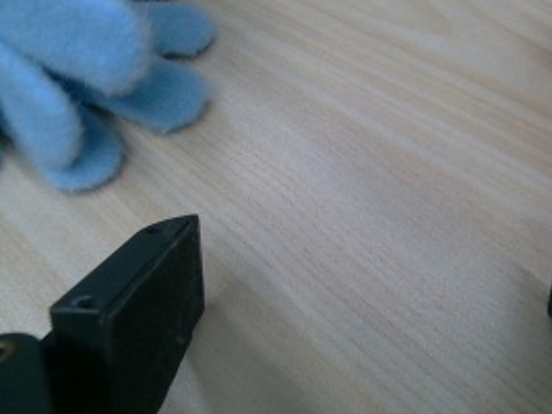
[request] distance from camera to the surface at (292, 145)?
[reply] 12.6 cm
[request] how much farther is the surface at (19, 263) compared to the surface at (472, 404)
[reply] 3.0 cm
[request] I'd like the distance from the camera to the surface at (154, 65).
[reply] 13.8 cm
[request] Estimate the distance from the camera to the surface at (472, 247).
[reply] 10.5 cm
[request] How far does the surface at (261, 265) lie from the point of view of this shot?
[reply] 11.0 cm
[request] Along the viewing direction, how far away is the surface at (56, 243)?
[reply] 12.0 cm
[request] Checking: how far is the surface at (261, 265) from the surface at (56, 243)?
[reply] 5.3 cm
